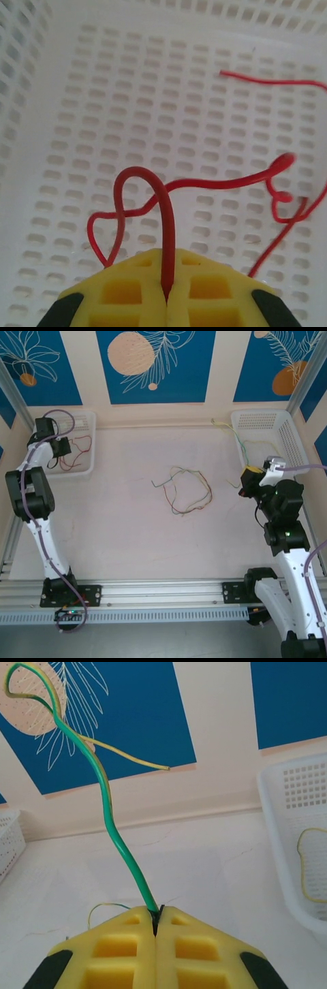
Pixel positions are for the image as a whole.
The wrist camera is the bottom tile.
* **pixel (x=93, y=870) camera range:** 23.3 inches
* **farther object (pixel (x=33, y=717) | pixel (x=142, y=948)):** Pixel (x=33, y=717)
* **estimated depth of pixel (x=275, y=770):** 20.1 inches
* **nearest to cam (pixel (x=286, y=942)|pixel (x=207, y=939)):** Pixel (x=207, y=939)
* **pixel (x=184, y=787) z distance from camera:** 24.2 inches
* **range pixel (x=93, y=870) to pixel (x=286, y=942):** 15.7 inches
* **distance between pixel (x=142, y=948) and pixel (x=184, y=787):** 22.2 inches
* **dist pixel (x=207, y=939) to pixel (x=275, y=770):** 19.6 inches
